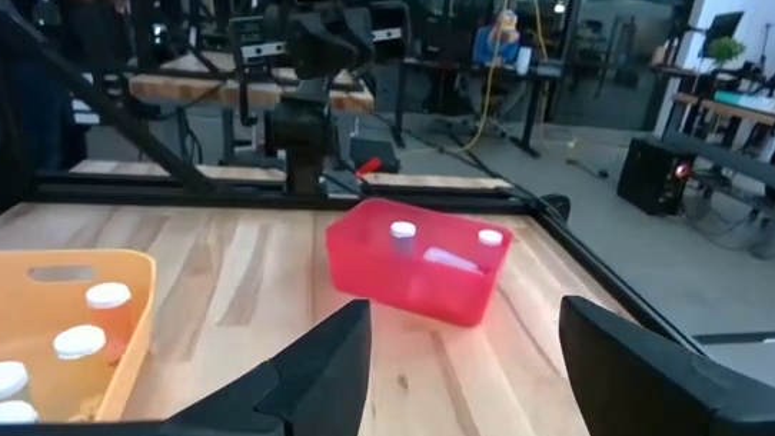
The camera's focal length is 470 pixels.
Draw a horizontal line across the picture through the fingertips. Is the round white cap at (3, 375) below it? Yes.
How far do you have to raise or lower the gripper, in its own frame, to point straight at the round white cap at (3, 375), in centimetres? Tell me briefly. It's 10.8 cm down in the gripper's frame.
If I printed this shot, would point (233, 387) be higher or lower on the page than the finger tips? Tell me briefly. In the shot, point (233, 387) appears lower than the finger tips.
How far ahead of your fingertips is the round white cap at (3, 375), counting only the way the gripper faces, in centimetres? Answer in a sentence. The approach depth from the fingertips to the round white cap at (3, 375) is about 12.3 cm.
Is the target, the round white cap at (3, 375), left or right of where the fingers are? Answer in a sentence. From the hand's current position, the round white cap at (3, 375) is to the left.
